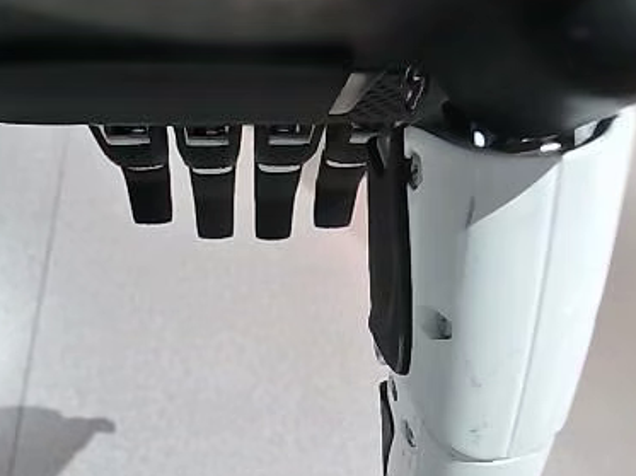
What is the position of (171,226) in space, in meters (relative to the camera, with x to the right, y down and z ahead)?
(-0.198, -0.016, 0.724)

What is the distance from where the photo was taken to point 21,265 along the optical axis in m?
0.582

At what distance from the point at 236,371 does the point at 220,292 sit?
0.109 m

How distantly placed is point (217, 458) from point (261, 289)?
0.796 ft

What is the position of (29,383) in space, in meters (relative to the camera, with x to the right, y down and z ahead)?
(-0.286, 0.144, 0.511)

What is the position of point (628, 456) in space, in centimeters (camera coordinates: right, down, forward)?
(46.7, 33.5, 89.0)

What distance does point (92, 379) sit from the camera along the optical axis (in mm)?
542

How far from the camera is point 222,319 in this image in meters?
0.672

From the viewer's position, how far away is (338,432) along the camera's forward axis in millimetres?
662

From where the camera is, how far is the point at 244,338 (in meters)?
0.673

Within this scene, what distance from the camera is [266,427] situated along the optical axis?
61.4 centimetres

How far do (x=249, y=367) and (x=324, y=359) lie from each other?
0.115 metres

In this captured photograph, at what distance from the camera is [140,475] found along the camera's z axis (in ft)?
1.672

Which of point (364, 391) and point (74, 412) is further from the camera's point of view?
point (364, 391)

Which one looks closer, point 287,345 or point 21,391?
point 21,391

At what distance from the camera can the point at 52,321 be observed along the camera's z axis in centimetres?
55.9

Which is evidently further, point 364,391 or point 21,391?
point 364,391

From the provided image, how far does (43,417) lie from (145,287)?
192 mm

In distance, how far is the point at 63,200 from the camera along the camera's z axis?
663mm

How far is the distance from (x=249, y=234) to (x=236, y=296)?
0.115 meters

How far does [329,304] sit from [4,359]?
431 millimetres
